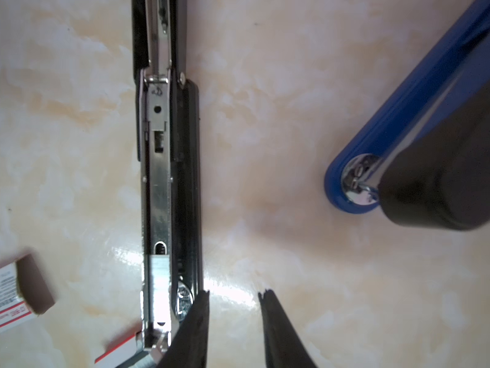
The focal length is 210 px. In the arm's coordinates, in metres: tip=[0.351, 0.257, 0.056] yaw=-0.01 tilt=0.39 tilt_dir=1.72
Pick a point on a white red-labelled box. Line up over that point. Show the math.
White red-labelled box: pixel (8, 297)
Going straight down, the gripper lands at: (236, 256)
Error right in the picture: about -0.156 m
Error up in the picture: about -0.025 m
Picture right, in the arm's axes = (cos(yaw), sin(yaw)) = (cos(-0.01), sin(-0.01)) = (1.000, -0.010)
Picture up, in the arm's axes = (-sin(yaw), cos(yaw)) = (0.010, 1.000)
Move = error right * picture right + error up * picture up = -0.156 * (1.000, -0.010) + (-0.025) * (0.010, 1.000) = (-0.156, -0.023) m
Target = tip + move = (0.351, 0.257) + (-0.156, -0.023) = (0.195, 0.234) m
Distance to move = sqrt((-0.156)^2 + (-0.023)^2) = 0.158 m
Already lined up (within 0.02 m)? 0.158 >= 0.02, so no
